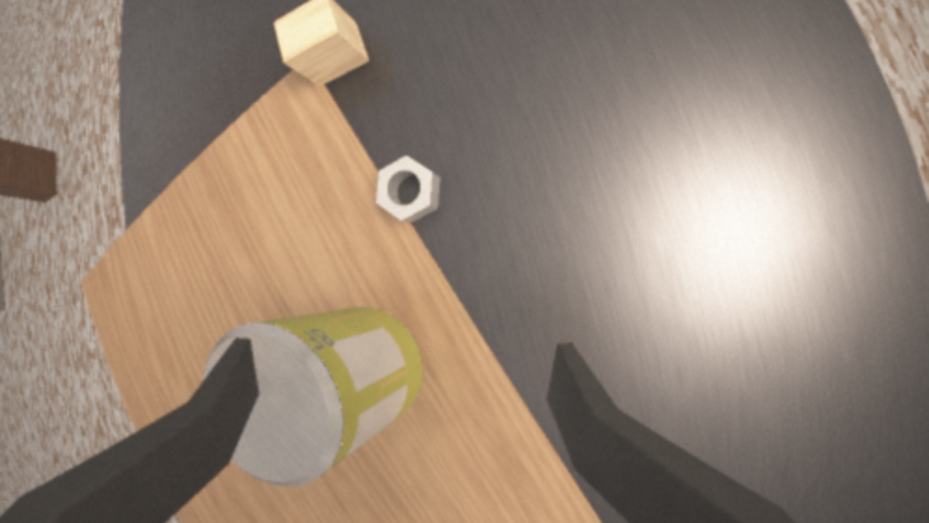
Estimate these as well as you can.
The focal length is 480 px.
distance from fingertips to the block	22 centimetres.
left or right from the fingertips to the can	Left.
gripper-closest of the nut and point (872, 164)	The nut.
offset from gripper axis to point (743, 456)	Right by 19 centimetres; down by 13 centimetres.
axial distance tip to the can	6 centimetres.
